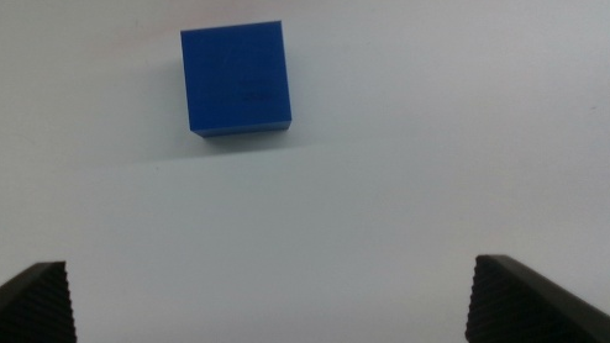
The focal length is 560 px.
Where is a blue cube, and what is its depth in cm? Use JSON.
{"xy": [233, 56], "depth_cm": 26.5}
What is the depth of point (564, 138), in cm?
30.5
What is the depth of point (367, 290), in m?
0.30
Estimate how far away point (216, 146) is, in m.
0.31
